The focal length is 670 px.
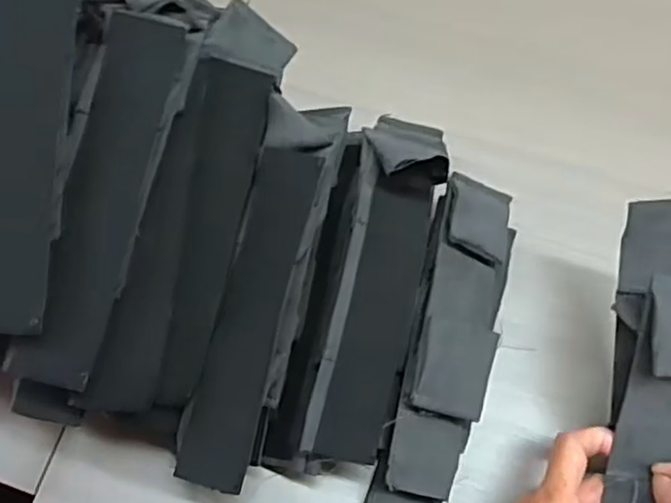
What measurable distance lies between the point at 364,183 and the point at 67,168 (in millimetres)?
165

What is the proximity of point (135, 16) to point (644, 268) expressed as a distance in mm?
301

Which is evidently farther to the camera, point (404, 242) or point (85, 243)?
point (404, 242)

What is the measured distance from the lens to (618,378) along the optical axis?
0.385 m

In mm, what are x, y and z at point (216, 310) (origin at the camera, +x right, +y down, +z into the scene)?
(-65, 33, 357)

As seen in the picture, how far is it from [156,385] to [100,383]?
1.17 inches

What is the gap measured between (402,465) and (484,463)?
0.200ft

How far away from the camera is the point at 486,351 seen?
394mm

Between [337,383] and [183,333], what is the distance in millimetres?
91

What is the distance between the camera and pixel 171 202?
1.118 feet

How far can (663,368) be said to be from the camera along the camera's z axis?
13.76 inches

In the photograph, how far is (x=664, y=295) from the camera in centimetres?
35.7

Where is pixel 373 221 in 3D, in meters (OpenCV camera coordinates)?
(0.021, -0.016, 0.393)

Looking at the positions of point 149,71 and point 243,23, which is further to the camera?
point 243,23

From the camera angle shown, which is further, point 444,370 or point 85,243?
point 444,370

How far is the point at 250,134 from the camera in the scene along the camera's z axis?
363 millimetres

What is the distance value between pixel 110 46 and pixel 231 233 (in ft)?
0.359

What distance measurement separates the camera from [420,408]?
14.88 inches

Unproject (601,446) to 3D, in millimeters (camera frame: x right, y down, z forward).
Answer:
(148, 110, 373)

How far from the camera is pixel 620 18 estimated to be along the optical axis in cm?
56.4

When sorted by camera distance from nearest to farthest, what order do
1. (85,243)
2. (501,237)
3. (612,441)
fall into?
(85,243)
(612,441)
(501,237)

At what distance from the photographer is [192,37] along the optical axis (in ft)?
1.130

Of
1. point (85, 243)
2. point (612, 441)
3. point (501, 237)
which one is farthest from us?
point (501, 237)
